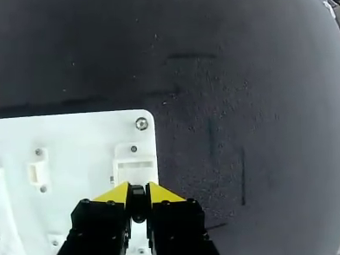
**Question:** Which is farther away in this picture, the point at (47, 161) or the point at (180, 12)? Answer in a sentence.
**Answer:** From the camera's viewpoint, the farther of the point at (47, 161) and the point at (180, 12) is the point at (180, 12).

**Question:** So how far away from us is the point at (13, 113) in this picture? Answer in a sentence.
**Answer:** From the lens, the point at (13, 113) is about 123 mm away.

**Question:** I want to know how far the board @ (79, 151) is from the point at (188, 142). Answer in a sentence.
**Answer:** A straight line from the board @ (79, 151) to the point at (188, 142) would be 87 mm long.

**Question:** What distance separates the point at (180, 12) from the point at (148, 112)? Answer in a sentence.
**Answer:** The distance from the point at (180, 12) to the point at (148, 112) is 108 mm.

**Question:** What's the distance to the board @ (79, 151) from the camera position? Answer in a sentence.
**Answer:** The board @ (79, 151) has a depth from the camera of 127 mm.

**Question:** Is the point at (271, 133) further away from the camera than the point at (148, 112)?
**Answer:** yes

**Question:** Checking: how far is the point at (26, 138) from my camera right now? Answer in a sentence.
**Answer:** Along the camera's viewing axis, the point at (26, 138) is 118 mm out.

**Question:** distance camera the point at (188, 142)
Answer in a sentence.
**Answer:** Seen from the camera, the point at (188, 142) lies at a depth of 153 mm.

